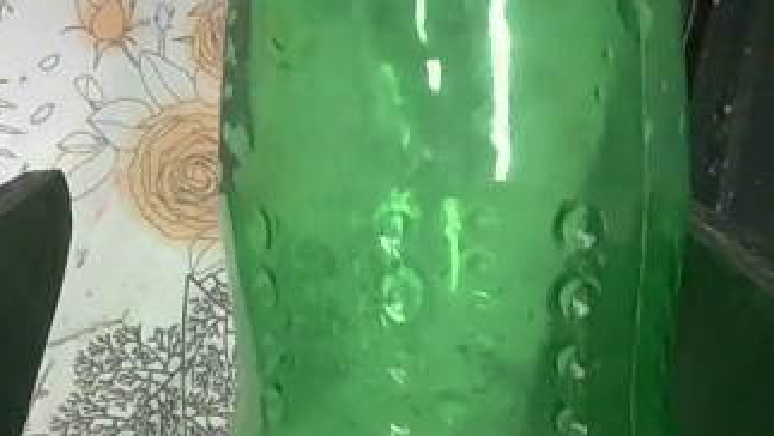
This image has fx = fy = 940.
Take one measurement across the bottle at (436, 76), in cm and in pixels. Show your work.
True size ≈ 5.3 cm
Endpoints: (226, 76), (684, 76)
Size in the image = 684 - 226 = 458 px
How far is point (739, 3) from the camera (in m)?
0.313
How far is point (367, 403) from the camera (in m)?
0.095
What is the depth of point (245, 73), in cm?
11.0
